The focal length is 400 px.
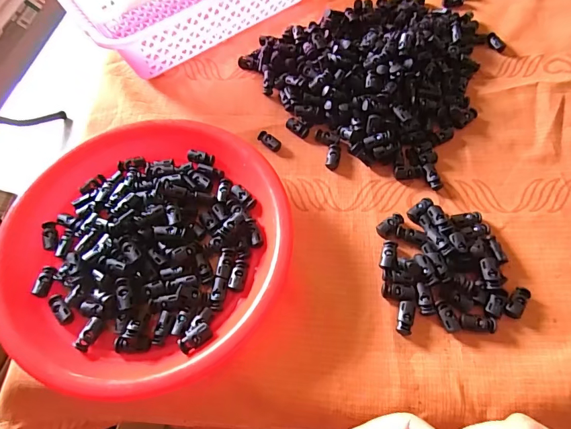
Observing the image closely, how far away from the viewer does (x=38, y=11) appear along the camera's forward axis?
0.71m

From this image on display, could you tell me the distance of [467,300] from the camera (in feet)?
1.11

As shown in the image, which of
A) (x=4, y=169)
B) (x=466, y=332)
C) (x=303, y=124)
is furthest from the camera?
(x=4, y=169)

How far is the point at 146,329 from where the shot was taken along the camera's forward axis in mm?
327

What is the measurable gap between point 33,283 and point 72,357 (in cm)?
8.1

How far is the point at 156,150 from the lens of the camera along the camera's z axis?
41.3cm

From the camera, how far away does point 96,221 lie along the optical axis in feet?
1.23

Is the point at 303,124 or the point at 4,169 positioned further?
the point at 4,169

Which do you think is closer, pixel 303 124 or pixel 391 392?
pixel 391 392

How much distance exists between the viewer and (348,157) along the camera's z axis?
423mm

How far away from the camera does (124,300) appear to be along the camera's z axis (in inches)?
12.89

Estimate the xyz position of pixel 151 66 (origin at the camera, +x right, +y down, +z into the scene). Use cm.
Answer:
(-16.1, -17.8, 47.8)

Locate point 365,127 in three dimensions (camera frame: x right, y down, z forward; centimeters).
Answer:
(8.4, -9.2, 42.0)

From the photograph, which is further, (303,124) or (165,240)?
(303,124)

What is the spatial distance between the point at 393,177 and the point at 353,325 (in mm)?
160

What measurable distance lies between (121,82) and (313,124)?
0.824 feet

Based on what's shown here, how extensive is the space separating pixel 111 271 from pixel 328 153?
23.9 cm

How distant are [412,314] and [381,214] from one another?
101 millimetres

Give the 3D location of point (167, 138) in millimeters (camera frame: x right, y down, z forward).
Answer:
(-122, -78, 411)

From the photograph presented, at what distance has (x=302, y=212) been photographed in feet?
1.29

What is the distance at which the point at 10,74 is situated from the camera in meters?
0.67

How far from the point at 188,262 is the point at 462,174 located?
0.29 m

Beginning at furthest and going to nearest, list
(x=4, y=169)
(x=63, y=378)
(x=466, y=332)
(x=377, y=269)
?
(x=4, y=169) → (x=377, y=269) → (x=466, y=332) → (x=63, y=378)
